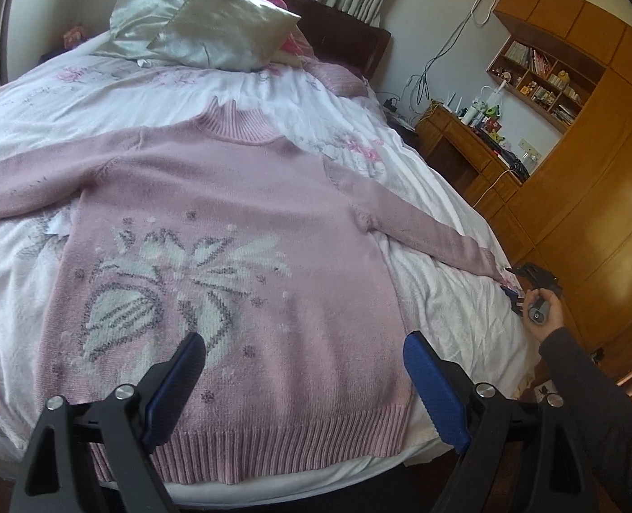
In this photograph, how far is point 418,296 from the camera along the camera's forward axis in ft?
1.37

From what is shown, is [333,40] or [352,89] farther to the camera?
[333,40]

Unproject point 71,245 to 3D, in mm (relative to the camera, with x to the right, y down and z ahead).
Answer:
(-266, -12, 214)

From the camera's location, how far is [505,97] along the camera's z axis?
1.94 meters

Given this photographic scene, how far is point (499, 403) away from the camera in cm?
6.6

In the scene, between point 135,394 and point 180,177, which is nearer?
point 135,394

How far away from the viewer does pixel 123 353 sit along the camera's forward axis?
0.634 feet

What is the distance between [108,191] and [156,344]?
8.78 inches

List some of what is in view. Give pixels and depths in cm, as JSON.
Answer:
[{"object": "pillows", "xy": [213, 28], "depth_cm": 65.9}, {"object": "pink sweater", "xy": [222, 231], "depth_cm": 33.4}, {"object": "wooden desk", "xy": [452, 141], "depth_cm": 195.9}, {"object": "bed", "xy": [448, 312], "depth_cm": 44.1}]

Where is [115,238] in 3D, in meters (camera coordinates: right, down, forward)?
(-0.228, -0.021, 0.255)

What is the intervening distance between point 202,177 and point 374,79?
213.6cm

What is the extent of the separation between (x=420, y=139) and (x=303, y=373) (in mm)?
2502

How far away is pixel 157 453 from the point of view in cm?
17.7

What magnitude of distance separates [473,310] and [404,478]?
33.5 cm

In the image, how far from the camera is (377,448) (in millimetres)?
291

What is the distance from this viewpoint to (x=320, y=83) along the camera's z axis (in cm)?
101.8

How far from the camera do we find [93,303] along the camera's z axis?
0.20 metres

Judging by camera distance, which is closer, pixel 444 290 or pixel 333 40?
pixel 444 290
